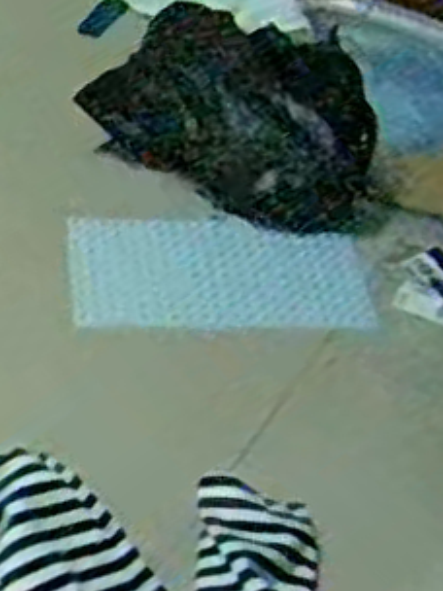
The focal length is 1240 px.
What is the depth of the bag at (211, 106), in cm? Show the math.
Endpoints: (74, 98), (372, 171)
Actual size ≈ 25.7 cm
Size in pixels = √((372 − 74)² + (171 − 98)²) = 307 px
Depth = focal length × actual size / size in pixels = 1240 × 25.7 / 307 = 103.8 cm
